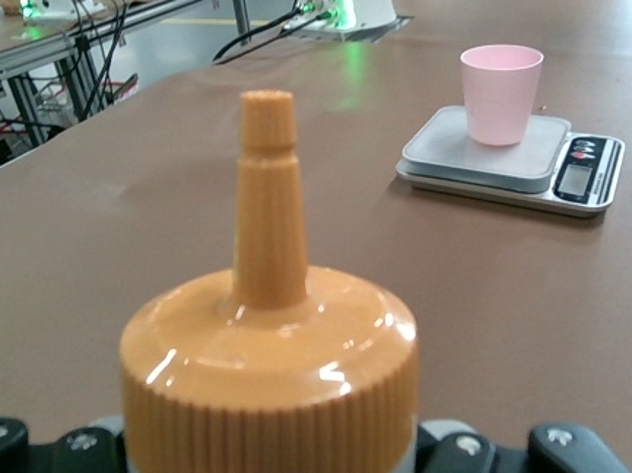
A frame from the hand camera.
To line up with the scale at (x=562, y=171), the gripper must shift right.
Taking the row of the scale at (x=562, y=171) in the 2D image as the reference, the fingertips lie below it.
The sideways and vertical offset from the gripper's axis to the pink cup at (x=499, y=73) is 16.7 centimeters right and 11.7 centimeters up.
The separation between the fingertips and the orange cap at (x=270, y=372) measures 8.8 centimeters.
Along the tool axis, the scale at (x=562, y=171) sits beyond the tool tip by 37.9 centimeters.
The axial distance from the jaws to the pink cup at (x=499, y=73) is 36.0 centimeters.
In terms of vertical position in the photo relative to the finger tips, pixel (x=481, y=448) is further down.
